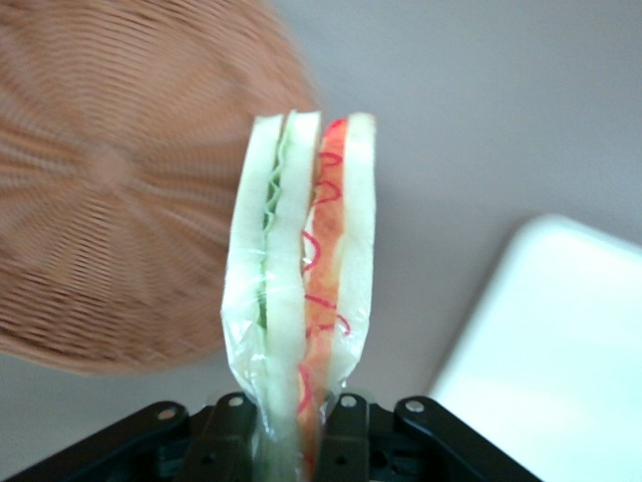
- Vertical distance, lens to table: 0.30 m
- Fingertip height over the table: 0.16 m
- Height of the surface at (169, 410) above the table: 0.20 m
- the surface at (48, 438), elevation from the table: 0.00 m
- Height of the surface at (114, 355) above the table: 0.05 m
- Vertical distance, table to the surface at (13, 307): 0.04 m
